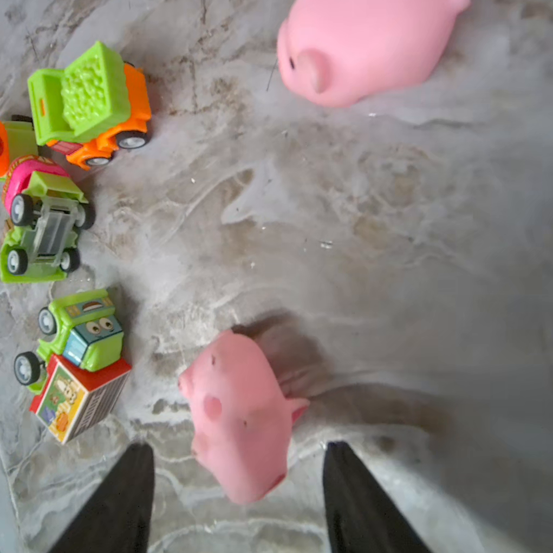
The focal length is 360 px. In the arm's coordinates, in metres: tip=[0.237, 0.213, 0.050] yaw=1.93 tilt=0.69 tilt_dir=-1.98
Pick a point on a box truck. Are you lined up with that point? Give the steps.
Box truck: at (76, 359)
Spot straight below the gripper: (261, 442)
Gap right in the picture ≈ -0.083 m
Gap up in the picture ≈ 0.010 m
Picture right, in the arm's axes = (cos(yaw), sin(yaw)) = (cos(1.93), sin(1.93)) = (-0.352, 0.936)
Picture up, in the arm's axes = (-sin(yaw), cos(yaw)) = (-0.936, -0.352)
Move = gap right · picture right + gap up · picture up = -0.083 · (-0.352, 0.936) + 0.010 · (-0.936, -0.352) = (0.020, -0.081) m
New position = tip + move = (0.237, 0.213) + (0.020, -0.081) = (0.257, 0.132) m
Length of the move = √(0.020² + (-0.081)²) = 0.083 m
Lined up (within 0.02 m)? 0.083 ≥ 0.02, so no
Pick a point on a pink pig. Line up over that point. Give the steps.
Pink pig: at (237, 403)
Spot straight below the gripper: (261, 442)
Gap right in the picture ≈ -0.007 m
Gap up in the picture ≈ 0.009 m
Picture right, in the arm's axes = (cos(yaw), sin(yaw)) = (cos(1.93), sin(1.93)) = (-0.352, 0.936)
Picture up, in the arm's axes = (-sin(yaw), cos(yaw)) = (-0.936, -0.352)
Move = gap right · picture right + gap up · picture up = -0.007 · (-0.352, 0.936) + 0.009 · (-0.936, -0.352) = (-0.006, -0.010) m
New position = tip + move = (0.237, 0.213) + (-0.006, -0.010) = (0.231, 0.203) m
Length of the move = √((-0.006)² + (-0.010)²) = 0.012 m
Lined up already (within 0.02 m)? 0.012 < 0.02, so yes
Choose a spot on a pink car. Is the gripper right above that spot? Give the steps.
Pink car: at (42, 218)
Spot straight below the gripper: (261, 442)
Gap right in the picture ≈ -0.106 m
Gap up in the picture ≈ 0.063 m
Picture right, in the arm's axes = (cos(yaw), sin(yaw)) = (cos(1.93), sin(1.93)) = (-0.352, 0.936)
Picture up, in the arm's axes = (-sin(yaw), cos(yaw)) = (-0.936, -0.352)
Move = gap right · picture right + gap up · picture up = -0.106 · (-0.352, 0.936) + 0.063 · (-0.936, -0.352) = (-0.022, -0.121) m
New position = tip + move = (0.237, 0.213) + (-0.022, -0.121) = (0.215, 0.092) m
Length of the move = √((-0.022)² + (-0.121)²) = 0.123 m
Lined up (within 0.02 m)? 0.123 ≥ 0.02, so no
